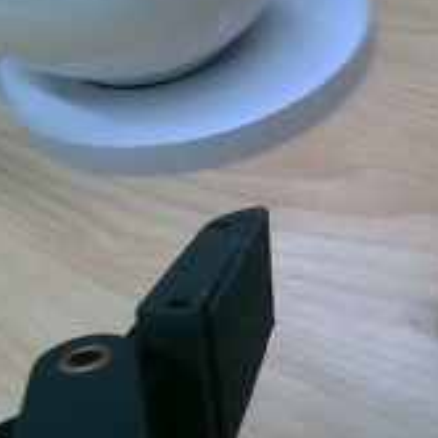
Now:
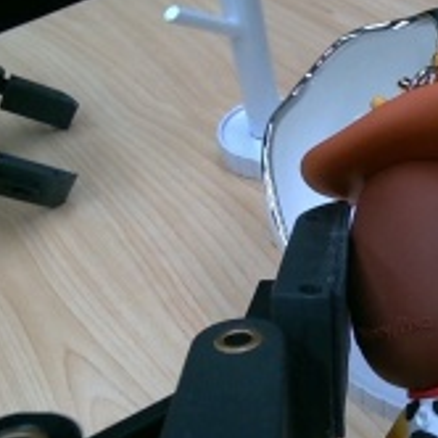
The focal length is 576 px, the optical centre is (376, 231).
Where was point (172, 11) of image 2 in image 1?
out of view
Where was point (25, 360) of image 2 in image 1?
out of view
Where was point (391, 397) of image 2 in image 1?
[117, 142]
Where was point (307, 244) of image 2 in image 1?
on the gripper
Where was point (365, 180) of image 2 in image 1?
moved
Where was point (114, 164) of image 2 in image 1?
out of view
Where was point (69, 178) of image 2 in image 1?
out of view
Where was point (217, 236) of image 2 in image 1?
out of view
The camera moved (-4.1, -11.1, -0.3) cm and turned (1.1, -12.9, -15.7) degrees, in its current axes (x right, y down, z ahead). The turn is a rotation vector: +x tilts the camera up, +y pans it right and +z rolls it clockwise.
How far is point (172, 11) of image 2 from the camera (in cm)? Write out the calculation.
In image 1: out of view, so can't triangulate
Estimated depth: about 23.9 cm
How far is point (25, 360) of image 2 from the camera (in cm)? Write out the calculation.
In image 1: out of view, so can't triangulate
Estimated depth: about 26.1 cm
